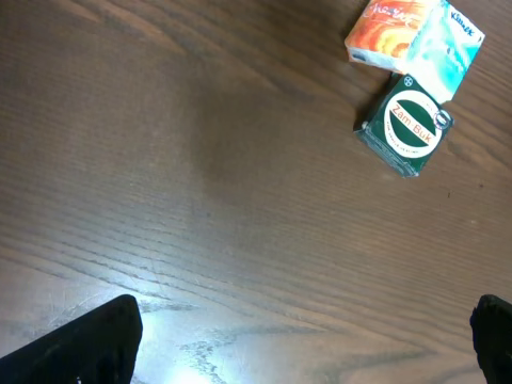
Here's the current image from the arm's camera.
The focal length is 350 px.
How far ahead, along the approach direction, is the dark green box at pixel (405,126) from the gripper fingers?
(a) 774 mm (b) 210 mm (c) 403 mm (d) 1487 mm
(b) 210 mm
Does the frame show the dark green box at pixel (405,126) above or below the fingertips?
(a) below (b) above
(b) above
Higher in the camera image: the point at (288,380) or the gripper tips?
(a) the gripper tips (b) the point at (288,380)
(a) the gripper tips
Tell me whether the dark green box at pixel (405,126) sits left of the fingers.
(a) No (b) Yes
(a) No
